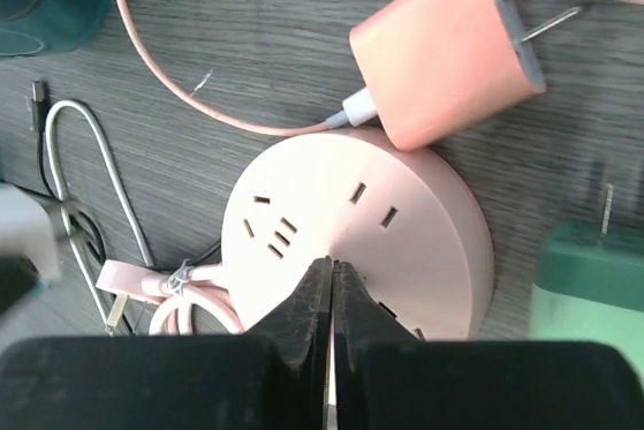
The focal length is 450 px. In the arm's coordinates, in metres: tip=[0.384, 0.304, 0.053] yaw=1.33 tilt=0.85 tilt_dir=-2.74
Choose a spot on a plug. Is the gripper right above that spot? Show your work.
Plug: at (446, 58)
Where the gripper would land: (383, 246)
Offset right in the image ≈ 0.033 m
Offset up in the image ≈ 0.066 m
Image right, in the arm's axes = (cos(yaw), sin(yaw)) = (cos(1.33), sin(1.33)) = (0.238, 0.971)
Image up, in the arm's axes = (-sin(yaw), cos(yaw)) = (-0.971, 0.238)
Move = offset right × image right + offset up × image up = 0.033 × (0.238, 0.971) + 0.066 × (-0.971, 0.238) = (-0.056, 0.048) m
Goal = tip + move = (0.384, 0.304) + (-0.056, 0.048) = (0.328, 0.352) m
Distance to move = √((-0.056)² + 0.048²) = 0.074 m
Lined up (within 0.02 m)? 0.074 ≥ 0.02, so no
